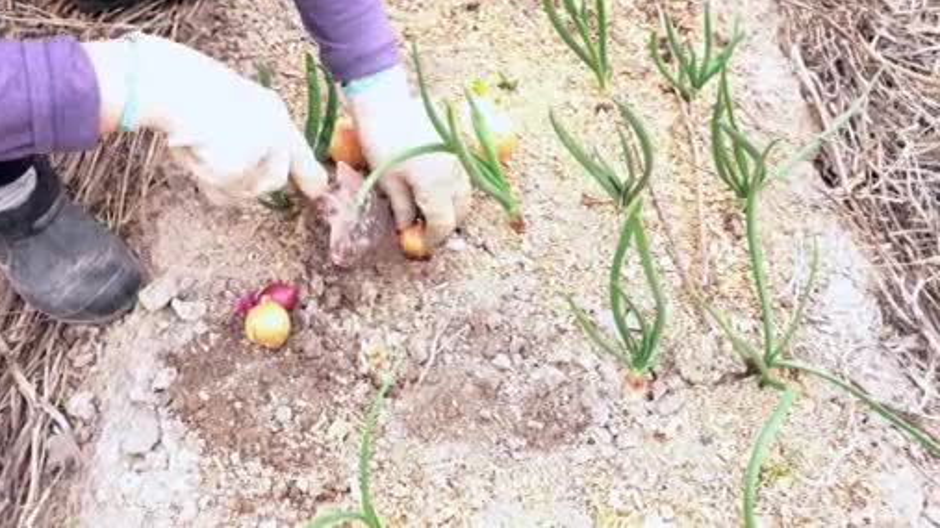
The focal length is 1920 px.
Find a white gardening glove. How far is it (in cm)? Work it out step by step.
Position in the image: (206, 117)
Endpoints: (88, 43), (323, 191)
Size in the image = sqrt((323 - 88)**2 + (191 - 43)**2) = 278 px
True size ~ 21.1 cm
Depth = focal length * true size / size in the image = 1920 * 21.1 / 278 = 145.7 cm
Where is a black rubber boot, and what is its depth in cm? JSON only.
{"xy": [50, 251], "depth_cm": 176.4}
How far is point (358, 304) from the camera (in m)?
1.72
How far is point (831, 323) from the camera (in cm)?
171.1
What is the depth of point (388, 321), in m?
1.71
